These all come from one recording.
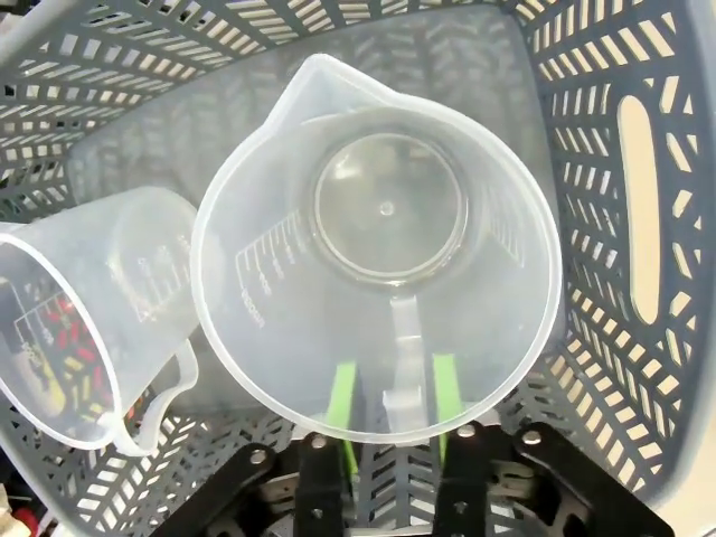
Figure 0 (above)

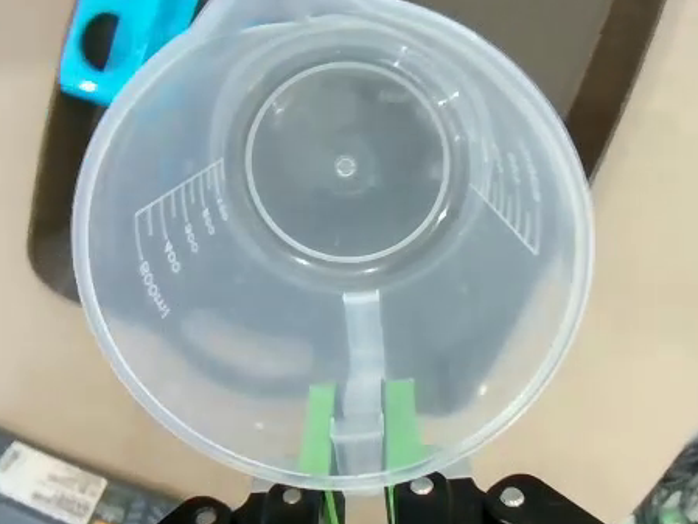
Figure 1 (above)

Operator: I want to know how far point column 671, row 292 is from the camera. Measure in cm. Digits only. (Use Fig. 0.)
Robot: 10.8
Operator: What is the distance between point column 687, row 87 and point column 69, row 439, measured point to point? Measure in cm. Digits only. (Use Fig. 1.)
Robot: 50.2
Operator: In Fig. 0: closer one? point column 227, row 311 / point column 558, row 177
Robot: point column 227, row 311
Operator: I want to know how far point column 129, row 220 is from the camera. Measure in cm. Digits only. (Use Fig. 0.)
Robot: 15.5
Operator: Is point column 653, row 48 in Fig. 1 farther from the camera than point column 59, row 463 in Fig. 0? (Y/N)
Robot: Y
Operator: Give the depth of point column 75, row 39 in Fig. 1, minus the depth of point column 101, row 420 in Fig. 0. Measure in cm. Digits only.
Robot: 8.4
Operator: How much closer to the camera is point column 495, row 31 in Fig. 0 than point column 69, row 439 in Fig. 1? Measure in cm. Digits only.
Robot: 22.3
